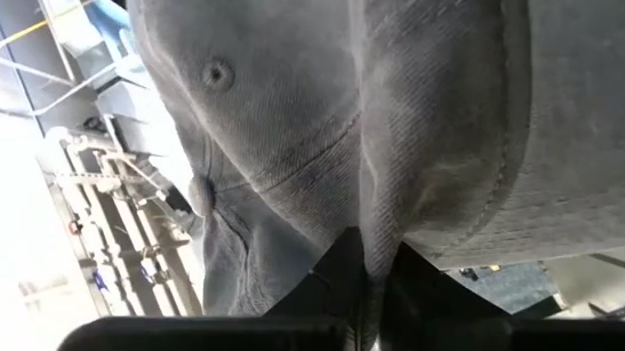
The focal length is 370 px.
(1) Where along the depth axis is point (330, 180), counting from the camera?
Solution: About 11.9cm.
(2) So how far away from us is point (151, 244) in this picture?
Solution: About 328.3cm.
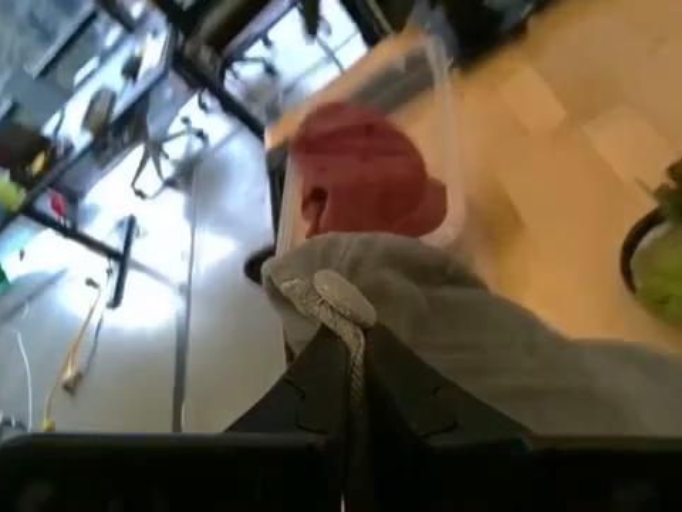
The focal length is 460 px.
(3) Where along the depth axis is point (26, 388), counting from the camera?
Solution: About 283.4cm.
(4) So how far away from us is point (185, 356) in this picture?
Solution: About 208.5cm.
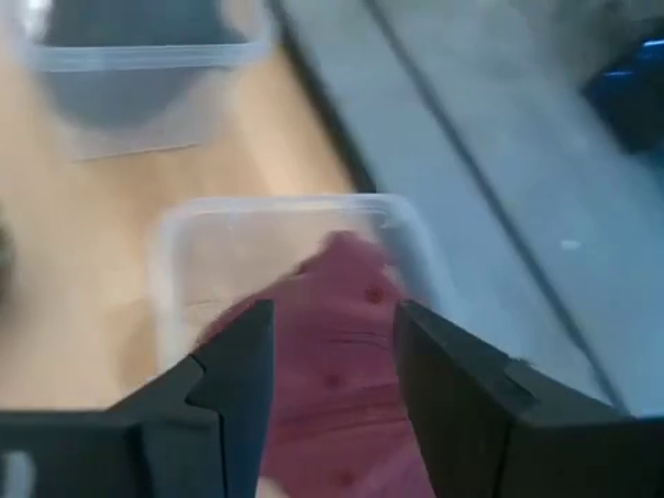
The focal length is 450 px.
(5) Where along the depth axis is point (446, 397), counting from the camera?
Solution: About 8.1cm.
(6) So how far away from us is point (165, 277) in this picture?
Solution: About 24.5cm.
